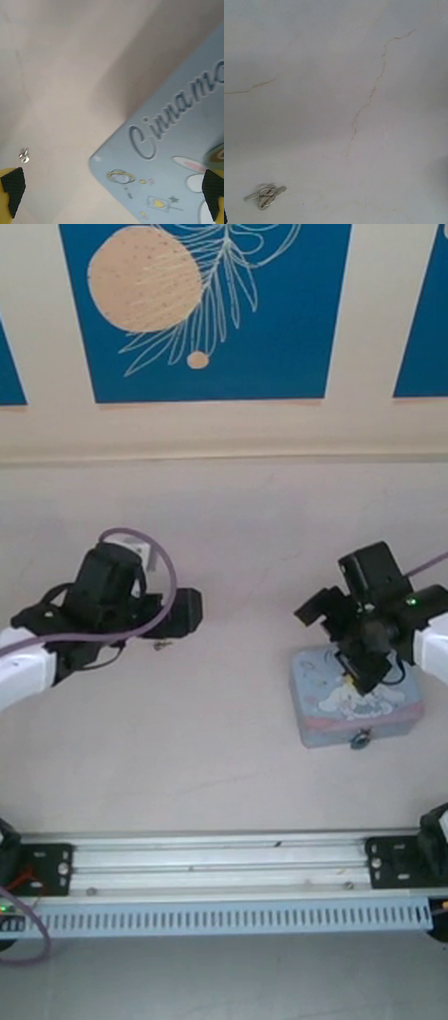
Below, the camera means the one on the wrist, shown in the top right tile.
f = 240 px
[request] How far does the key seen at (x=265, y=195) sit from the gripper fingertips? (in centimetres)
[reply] around 14.9 centimetres
